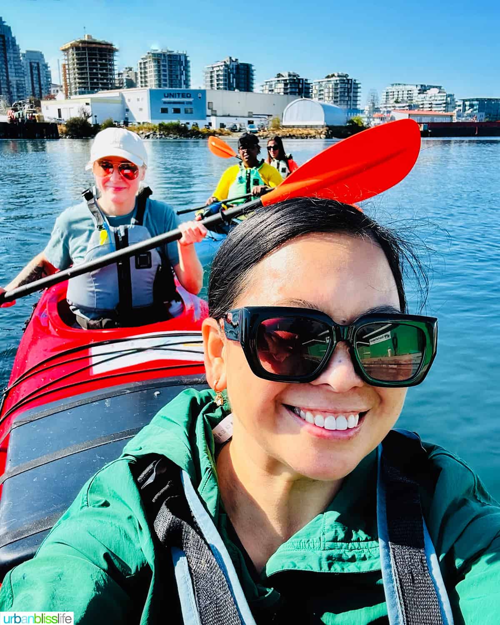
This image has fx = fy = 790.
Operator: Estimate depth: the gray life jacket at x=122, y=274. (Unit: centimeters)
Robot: 291.2 centimeters
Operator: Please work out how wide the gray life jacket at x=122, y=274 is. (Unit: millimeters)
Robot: 372 millimeters
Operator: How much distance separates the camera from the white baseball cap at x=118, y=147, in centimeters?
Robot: 284.4 centimeters
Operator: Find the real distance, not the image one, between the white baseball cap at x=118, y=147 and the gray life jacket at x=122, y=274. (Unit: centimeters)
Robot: 46.0 centimeters
